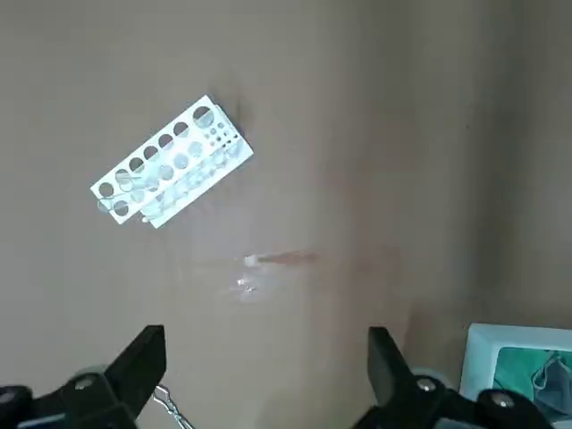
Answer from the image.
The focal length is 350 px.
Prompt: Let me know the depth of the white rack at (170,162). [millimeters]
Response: The depth is 501 mm.

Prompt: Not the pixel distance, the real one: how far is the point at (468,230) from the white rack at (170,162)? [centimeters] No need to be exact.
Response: Roughly 52 cm in a straight line.

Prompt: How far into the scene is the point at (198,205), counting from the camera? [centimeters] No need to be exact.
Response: 61 cm from the camera.

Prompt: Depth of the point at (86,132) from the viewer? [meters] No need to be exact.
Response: Depth: 0.59 m.

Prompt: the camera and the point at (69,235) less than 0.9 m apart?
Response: Yes

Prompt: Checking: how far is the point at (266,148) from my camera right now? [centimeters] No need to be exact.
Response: Roughly 59 cm.

